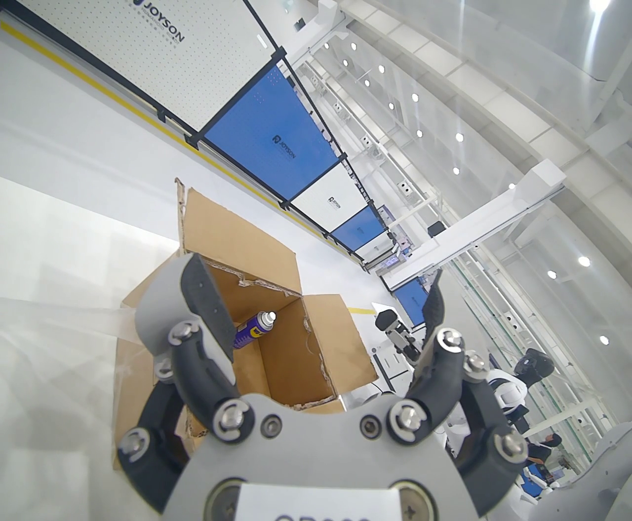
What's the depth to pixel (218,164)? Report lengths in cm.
roughly 246.6 centimetres
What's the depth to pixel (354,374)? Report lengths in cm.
roughly 51.1 centimetres
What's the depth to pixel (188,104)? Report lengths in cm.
roughly 194.4 centimetres
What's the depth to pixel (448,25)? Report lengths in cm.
roughly 637.5 centimetres
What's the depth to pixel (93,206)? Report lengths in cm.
roughly 107.1 centimetres
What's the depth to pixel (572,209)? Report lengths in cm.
roughly 566.1 centimetres
